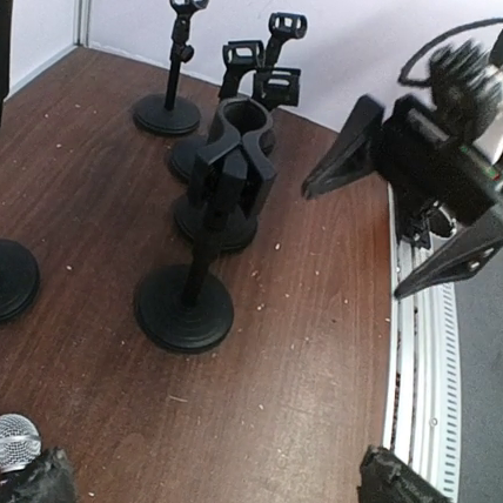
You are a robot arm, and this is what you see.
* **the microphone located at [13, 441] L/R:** left
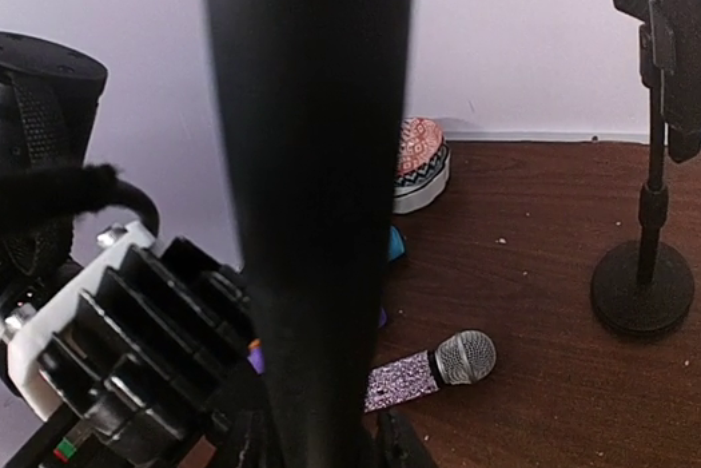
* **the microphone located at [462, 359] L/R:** right
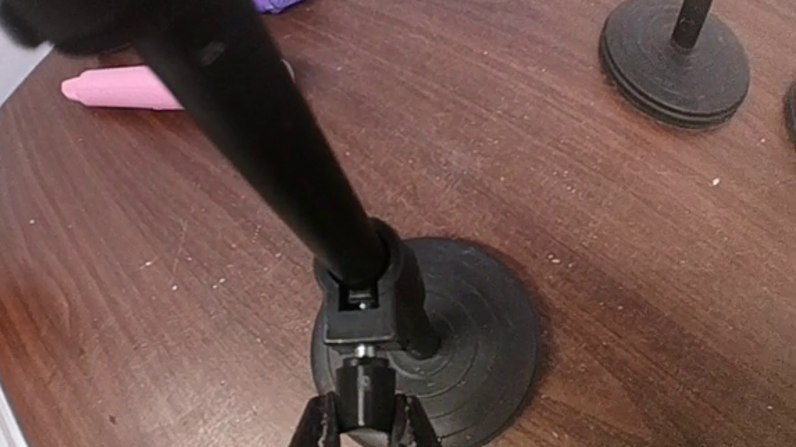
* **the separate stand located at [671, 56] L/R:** right
